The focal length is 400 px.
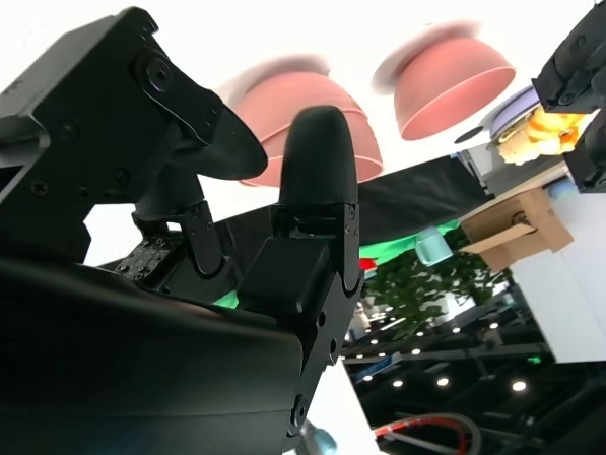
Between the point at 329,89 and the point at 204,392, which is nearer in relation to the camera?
the point at 204,392

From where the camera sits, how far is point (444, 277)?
3927 mm

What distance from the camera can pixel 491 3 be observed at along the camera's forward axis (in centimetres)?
35.8

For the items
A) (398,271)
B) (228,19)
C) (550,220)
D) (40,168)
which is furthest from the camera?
(398,271)

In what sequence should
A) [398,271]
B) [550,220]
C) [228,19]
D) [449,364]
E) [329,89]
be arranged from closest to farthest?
[228,19] → [329,89] → [550,220] → [398,271] → [449,364]

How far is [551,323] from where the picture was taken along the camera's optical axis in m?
2.300

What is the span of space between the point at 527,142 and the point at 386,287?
3.330 metres

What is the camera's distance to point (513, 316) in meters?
4.289

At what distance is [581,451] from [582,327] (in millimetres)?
1138

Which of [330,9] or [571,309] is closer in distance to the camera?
[330,9]

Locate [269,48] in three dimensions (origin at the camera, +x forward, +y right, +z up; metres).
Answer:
(0.296, -0.025, 0.132)

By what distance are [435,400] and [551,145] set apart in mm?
4658

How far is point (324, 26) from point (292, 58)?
0.116 ft

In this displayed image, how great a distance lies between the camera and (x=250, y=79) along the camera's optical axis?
0.324m

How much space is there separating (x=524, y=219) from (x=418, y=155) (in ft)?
4.386

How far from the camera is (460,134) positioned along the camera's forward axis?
733 mm

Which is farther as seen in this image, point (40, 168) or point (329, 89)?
point (329, 89)

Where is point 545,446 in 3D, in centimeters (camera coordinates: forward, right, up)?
(287.2, 180.1, -162.6)

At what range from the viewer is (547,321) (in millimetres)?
2321

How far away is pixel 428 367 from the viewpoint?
4.552m

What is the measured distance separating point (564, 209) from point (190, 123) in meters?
2.396

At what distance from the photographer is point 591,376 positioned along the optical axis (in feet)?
10.474

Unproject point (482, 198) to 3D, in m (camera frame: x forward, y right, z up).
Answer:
(1.069, 0.486, 0.078)
